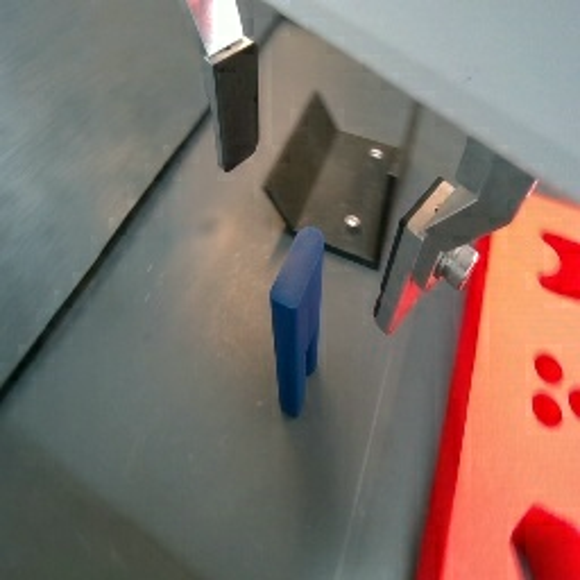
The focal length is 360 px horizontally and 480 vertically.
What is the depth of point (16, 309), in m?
0.265
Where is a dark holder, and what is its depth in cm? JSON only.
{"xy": [336, 182], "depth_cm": 33.8}
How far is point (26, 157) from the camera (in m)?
0.283
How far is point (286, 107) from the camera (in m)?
0.410
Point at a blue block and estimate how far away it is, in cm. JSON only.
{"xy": [297, 293], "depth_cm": 16.6}
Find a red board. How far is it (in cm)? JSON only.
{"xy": [510, 445], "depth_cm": 17.9}
